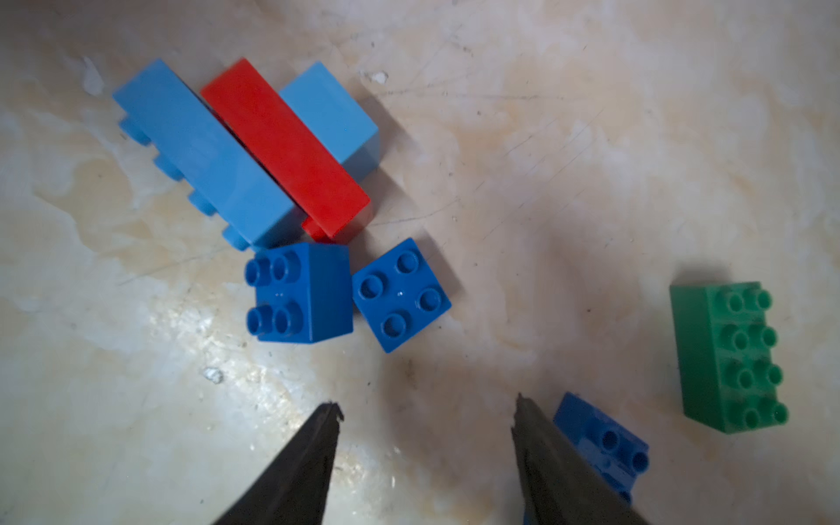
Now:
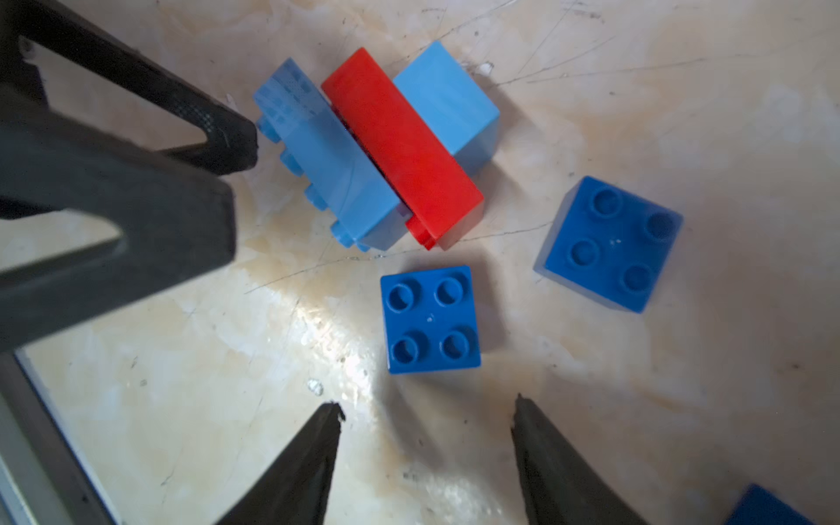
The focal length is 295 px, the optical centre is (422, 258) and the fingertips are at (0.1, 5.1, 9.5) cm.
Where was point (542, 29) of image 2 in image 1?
[427, 52]
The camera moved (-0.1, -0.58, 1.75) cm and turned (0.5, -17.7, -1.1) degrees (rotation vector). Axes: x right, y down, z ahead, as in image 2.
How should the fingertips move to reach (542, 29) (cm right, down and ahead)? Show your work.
Match in image 1: (427, 52)
Lens distortion: small
Without the rotation = (427, 52) rotated by (-0.5, 17.7, 1.1) degrees = (526, 45)
Parallax in x = 526 − 542 = -16 px
Pixels from centre = 526 − 422 = 104 px
Depth = (focal length × move right − pixels from centre × move ahead) / parallax = (295 × (-0.1) − 104 × 1.75) / (-16) = (-29.5 − 182) / (-16) = -211.5 / (-16) = 13.2 cm
Right of the camera ≈ 5.4 cm
Down from the camera ≈ -9.6 cm
Offset = (right, down, depth) − fingertips = (5.4, -9.6, 13.2) − (0.1, 5.1, 9.5) = (5.3, -14.7, 3.7) cm
Between the fingers? no
